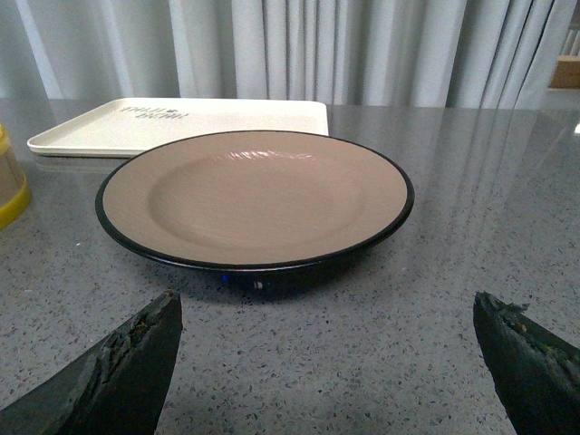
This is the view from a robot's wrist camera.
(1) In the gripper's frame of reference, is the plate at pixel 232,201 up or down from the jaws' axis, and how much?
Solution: Move the gripper 6.8 cm down.
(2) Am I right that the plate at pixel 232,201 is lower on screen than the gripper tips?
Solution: No.
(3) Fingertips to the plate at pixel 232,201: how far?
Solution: 21.6 cm in a straight line.
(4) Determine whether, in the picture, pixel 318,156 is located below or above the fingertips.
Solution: Pixel 318,156 appears above the fingertips in the picture.
